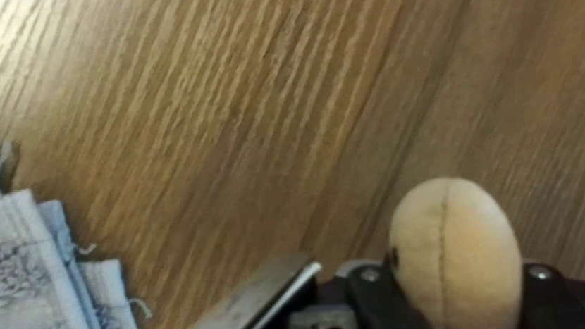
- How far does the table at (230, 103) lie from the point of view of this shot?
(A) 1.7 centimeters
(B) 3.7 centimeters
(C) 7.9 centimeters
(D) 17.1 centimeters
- D
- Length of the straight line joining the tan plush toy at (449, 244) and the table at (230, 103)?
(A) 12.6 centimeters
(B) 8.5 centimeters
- B
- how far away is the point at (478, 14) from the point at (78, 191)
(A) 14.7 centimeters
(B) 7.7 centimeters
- A
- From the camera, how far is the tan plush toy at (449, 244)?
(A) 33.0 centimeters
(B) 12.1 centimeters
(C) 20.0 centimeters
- B
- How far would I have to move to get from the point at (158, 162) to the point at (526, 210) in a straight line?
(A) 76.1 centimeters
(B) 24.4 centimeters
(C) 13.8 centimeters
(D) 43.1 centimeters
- C
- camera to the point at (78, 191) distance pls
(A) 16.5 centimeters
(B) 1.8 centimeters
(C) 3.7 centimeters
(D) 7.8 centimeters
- A
